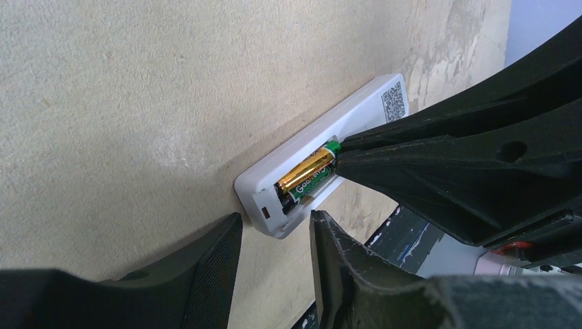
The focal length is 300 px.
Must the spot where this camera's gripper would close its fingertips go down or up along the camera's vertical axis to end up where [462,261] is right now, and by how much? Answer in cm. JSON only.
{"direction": "down", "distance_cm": 15.3}

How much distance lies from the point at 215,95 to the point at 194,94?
0.033ft

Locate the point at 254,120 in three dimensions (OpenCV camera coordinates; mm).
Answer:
(-21, -24, 150)

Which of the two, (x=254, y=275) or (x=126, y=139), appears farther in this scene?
(x=254, y=275)

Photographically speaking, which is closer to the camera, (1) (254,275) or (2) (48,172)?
(2) (48,172)

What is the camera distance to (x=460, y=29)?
34.4cm

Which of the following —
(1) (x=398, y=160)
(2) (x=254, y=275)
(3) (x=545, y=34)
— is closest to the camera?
(1) (x=398, y=160)

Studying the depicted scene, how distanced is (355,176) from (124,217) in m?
0.107

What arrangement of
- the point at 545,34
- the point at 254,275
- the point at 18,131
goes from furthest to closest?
1. the point at 545,34
2. the point at 254,275
3. the point at 18,131

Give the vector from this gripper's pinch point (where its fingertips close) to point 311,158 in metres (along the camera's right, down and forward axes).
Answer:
(0.017, -0.029, 0.009)

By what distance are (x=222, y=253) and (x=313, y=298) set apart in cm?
14.5

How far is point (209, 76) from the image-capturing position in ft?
0.420

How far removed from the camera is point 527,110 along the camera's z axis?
0.113 metres

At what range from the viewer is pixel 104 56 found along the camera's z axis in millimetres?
99

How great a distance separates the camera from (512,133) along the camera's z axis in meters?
0.105

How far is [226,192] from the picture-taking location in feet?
0.475

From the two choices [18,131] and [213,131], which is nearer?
[18,131]

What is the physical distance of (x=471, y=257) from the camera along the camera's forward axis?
61.0 centimetres

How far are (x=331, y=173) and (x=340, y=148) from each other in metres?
0.016

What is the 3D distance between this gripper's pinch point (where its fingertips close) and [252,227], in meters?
0.023

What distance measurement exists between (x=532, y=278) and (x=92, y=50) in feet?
0.409

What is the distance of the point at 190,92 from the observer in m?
0.123

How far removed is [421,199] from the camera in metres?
0.151

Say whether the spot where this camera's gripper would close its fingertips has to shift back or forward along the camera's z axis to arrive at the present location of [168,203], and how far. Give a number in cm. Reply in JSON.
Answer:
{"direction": "back", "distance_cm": 2.4}

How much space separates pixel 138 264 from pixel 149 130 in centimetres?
5.5

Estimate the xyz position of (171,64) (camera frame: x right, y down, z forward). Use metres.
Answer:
(-0.049, -0.040, 0.115)

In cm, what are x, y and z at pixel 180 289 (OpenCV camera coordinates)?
(-2.5, 2.7, 6.3)
